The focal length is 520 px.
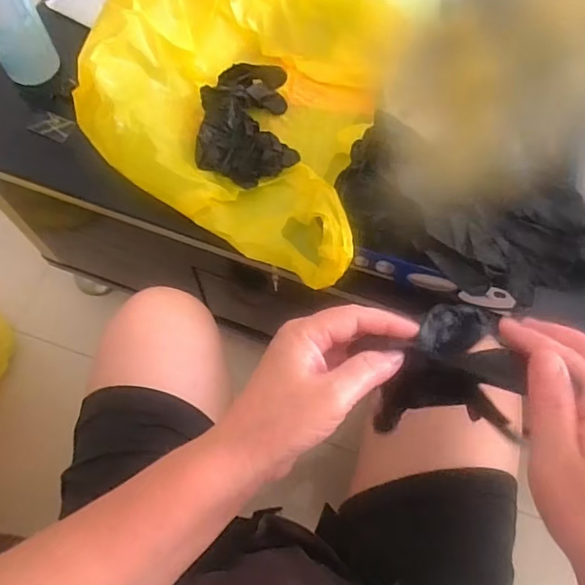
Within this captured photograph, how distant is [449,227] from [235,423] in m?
0.288

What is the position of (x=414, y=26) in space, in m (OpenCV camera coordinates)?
(0.149, -0.326, 0.632)

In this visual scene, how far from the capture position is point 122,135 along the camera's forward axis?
51.3 centimetres

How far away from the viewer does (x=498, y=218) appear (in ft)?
1.553

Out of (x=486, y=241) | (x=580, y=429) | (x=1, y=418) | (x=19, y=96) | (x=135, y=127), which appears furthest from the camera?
(x=1, y=418)

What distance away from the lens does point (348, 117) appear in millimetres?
621

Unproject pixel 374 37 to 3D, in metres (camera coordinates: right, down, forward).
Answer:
(0.102, -0.316, 0.641)

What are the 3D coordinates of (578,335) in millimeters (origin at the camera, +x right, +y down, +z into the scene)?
(166, 25, 301)

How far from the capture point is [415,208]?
470 mm

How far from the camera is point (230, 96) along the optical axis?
1.896ft

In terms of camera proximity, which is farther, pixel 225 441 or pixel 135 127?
pixel 135 127

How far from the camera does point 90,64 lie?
19.55 inches

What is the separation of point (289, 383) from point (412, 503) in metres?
0.207

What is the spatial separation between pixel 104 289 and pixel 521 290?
0.783 metres

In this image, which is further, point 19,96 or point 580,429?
point 19,96

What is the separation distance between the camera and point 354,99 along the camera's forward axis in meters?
0.633

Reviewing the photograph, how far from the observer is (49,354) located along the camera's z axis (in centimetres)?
96.5

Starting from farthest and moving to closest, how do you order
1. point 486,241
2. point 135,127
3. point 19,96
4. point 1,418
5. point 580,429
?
point 1,418
point 19,96
point 135,127
point 486,241
point 580,429

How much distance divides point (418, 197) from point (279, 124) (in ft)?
0.716

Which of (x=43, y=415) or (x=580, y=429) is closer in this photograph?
(x=580, y=429)

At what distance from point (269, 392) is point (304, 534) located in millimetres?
219

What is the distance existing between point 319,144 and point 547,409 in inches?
16.38

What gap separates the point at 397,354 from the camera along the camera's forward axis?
308 mm
